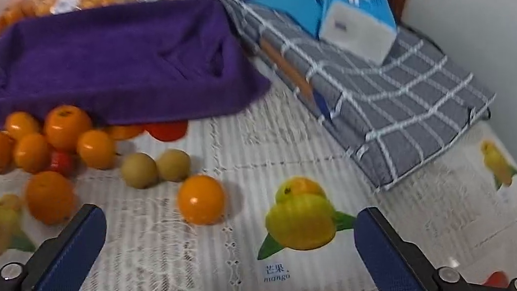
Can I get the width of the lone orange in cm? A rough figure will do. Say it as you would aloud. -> Three centimetres
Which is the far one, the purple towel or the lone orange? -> The purple towel
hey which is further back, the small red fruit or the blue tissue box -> The blue tissue box
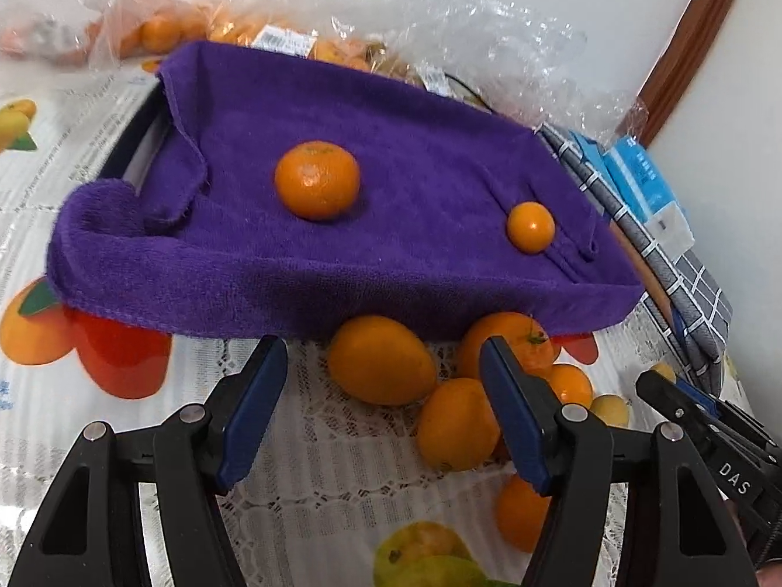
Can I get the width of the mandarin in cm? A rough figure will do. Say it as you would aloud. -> Four centimetres
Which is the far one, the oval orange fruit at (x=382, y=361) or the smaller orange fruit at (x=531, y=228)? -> The smaller orange fruit
